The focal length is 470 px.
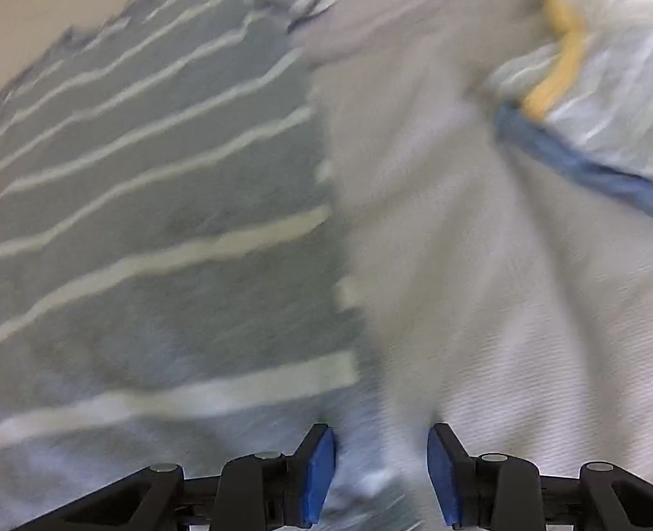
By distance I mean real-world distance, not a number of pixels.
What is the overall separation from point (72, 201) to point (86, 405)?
16.0 centimetres

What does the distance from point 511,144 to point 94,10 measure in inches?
24.33

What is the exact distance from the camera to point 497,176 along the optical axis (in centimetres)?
19.6

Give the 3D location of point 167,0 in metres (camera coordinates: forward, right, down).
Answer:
(0.451, -0.181, -0.299)

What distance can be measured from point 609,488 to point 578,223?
133 millimetres

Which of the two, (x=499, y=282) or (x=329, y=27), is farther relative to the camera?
(x=329, y=27)

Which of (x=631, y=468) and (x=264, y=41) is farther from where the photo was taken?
(x=264, y=41)

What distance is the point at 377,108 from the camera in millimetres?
243

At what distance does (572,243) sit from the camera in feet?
0.562

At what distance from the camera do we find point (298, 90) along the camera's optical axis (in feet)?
0.886

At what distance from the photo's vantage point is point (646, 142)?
0.174m

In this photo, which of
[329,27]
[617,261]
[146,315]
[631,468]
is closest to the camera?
[631,468]

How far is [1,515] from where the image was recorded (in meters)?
0.195

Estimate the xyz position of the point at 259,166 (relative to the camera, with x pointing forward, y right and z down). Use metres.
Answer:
(0.242, -0.035, -0.052)

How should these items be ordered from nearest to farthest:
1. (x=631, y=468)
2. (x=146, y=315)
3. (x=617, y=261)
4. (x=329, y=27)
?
(x=631, y=468) → (x=617, y=261) → (x=146, y=315) → (x=329, y=27)

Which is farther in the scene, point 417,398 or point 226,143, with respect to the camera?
point 226,143

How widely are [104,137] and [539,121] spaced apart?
11.94 inches

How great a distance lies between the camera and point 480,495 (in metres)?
0.083

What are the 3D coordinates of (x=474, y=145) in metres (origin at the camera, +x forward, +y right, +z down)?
(0.209, 0.067, -0.057)

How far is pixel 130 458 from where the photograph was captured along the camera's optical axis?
0.594 feet

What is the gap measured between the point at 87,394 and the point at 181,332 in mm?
61

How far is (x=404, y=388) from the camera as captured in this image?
0.164m

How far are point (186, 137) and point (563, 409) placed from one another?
0.254m
